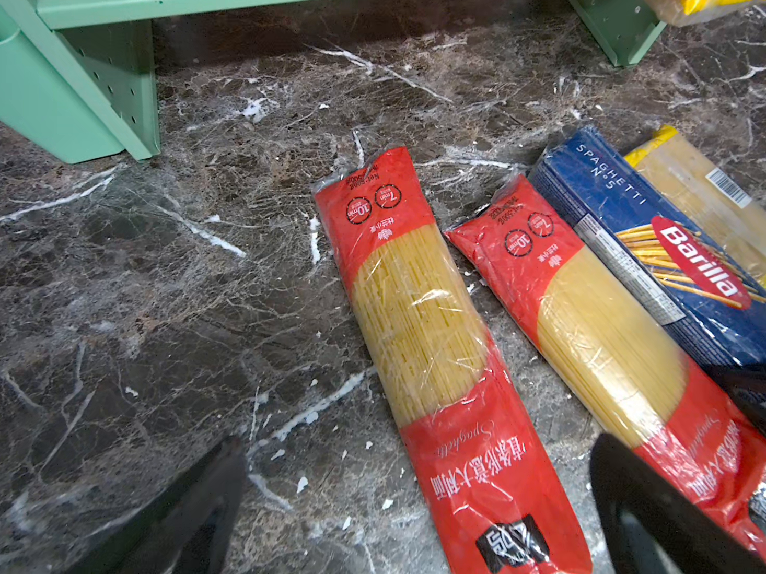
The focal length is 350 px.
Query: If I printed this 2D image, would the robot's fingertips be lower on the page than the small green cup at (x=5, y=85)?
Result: yep
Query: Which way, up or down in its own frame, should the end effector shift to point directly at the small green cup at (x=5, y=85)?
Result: up
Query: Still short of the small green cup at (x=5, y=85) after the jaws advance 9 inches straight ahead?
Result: nope
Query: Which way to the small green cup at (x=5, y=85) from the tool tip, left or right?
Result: left
